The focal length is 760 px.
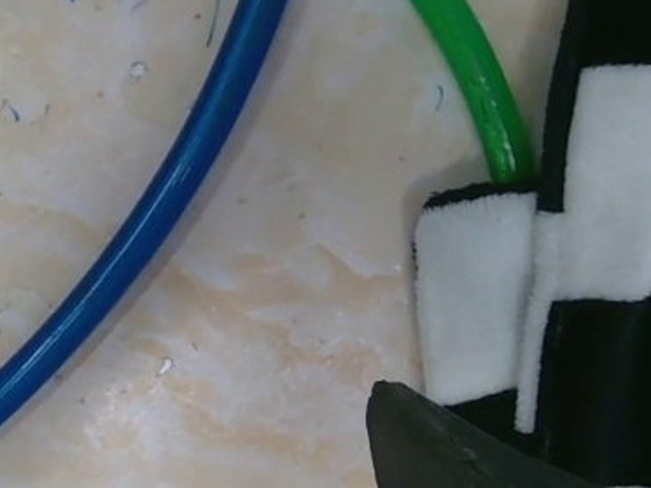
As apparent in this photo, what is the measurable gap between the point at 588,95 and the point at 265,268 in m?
0.094

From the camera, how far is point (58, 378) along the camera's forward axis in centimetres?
21.2

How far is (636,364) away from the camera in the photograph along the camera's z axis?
0.680 ft

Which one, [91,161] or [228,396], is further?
[228,396]

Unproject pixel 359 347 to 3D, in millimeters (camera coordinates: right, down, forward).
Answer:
(9, 31, 232)

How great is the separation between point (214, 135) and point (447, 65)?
0.067 meters

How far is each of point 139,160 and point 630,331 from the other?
13.5cm

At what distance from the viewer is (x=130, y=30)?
0.196m

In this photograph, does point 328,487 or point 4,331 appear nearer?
point 4,331

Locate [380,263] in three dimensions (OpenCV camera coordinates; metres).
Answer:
(0.015, 0.006, 0.227)

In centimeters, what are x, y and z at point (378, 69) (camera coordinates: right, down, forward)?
(1.3, -4.7, 21.4)

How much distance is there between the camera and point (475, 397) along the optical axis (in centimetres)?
22.0

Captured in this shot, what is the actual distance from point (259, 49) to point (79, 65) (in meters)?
0.048

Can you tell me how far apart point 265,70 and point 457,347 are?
0.093 metres

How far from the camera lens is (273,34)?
199mm

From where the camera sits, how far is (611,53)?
0.658 feet

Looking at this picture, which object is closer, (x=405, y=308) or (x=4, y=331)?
(x=4, y=331)

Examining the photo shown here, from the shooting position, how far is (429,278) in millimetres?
215

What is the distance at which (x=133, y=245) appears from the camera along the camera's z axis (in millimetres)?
201

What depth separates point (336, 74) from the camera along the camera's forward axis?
0.212 m

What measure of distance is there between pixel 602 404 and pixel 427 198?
0.072 metres
